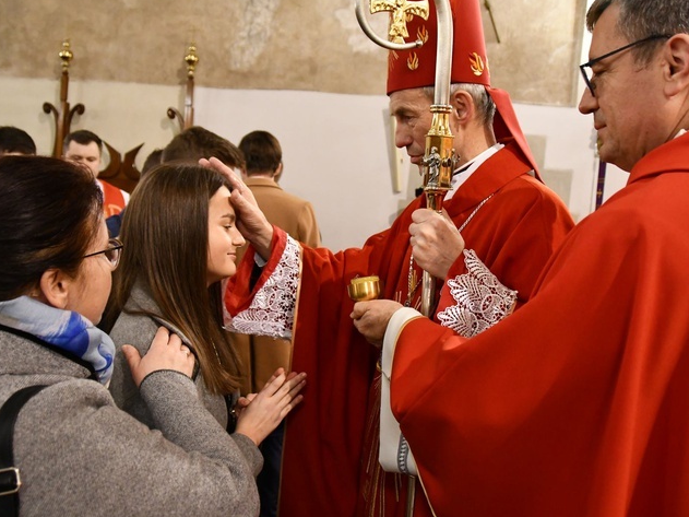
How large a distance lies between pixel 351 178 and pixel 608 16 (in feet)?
13.0

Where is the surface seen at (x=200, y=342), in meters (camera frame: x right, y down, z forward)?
(-0.34, 0.20, 1.75)

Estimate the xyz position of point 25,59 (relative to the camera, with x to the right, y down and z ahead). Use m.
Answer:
(-2.39, -1.49, 5.50)

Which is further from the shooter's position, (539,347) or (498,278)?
(498,278)

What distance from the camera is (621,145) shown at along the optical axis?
4.64ft

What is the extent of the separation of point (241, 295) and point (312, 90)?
3.47m

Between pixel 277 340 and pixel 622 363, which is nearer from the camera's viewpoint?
pixel 622 363

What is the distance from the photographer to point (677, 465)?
1139 mm

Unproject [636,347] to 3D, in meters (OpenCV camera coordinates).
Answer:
(0.44, 0.13, 1.11)

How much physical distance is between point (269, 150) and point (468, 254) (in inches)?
91.9

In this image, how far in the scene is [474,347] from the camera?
4.16ft

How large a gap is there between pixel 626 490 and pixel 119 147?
4.97 metres

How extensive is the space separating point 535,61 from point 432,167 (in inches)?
153

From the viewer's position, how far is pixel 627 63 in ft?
4.49

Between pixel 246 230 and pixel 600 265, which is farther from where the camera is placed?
pixel 246 230

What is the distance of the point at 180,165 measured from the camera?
1.91 metres

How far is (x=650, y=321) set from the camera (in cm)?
111

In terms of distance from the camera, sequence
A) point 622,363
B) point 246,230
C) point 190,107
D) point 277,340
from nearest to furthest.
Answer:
1. point 622,363
2. point 246,230
3. point 277,340
4. point 190,107

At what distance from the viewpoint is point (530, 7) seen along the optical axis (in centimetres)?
518

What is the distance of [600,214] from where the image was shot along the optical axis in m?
1.21

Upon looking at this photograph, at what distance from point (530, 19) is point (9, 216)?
15.3ft

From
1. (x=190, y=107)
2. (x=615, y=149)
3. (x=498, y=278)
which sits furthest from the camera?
(x=190, y=107)

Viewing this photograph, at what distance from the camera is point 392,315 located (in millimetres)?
1595
